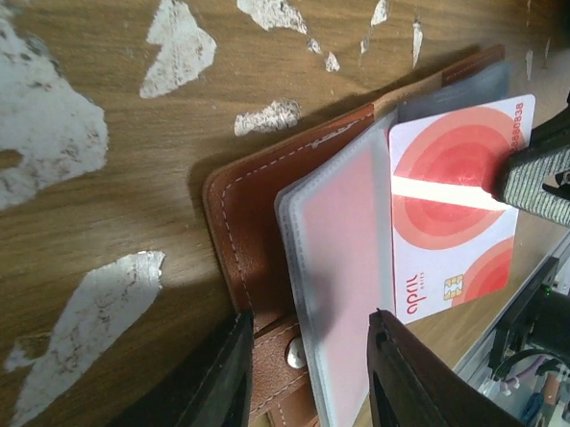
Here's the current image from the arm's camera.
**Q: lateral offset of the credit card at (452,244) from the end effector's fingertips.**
Right by 56 mm.

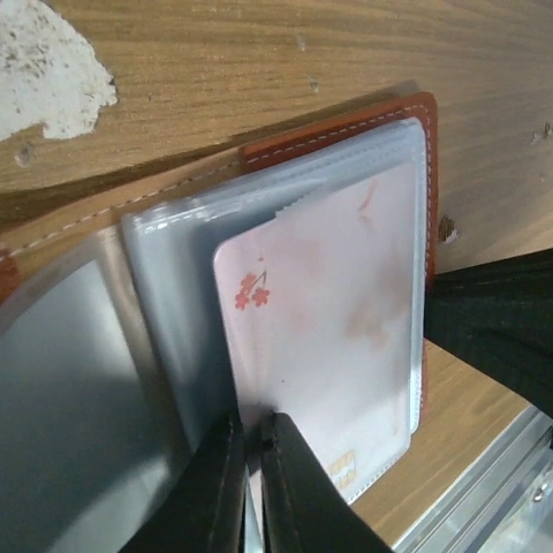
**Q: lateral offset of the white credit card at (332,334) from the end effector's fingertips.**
Right by 17 mm.

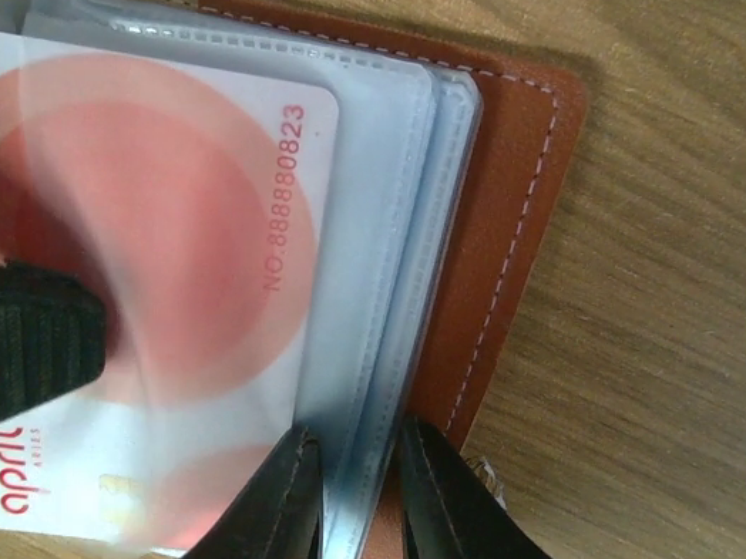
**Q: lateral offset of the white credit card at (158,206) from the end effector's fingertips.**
Left by 30 mm.

